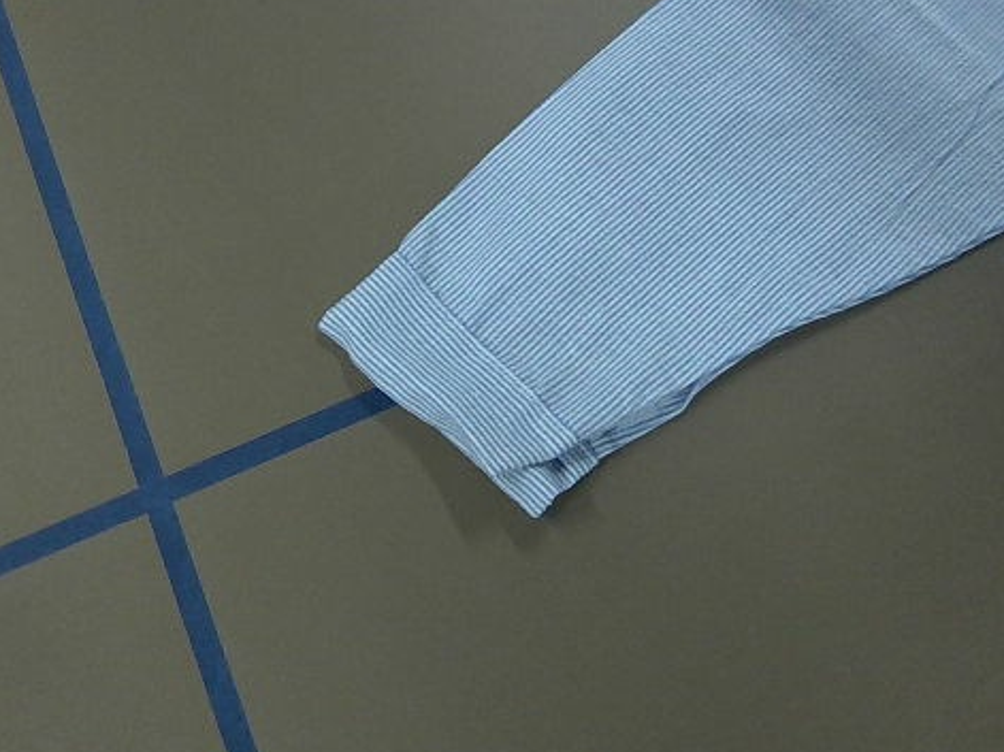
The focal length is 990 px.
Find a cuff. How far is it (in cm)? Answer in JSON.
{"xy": [393, 324], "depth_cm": 38.4}
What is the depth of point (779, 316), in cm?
38.7
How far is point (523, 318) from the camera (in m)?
0.39
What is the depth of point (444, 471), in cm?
37.6
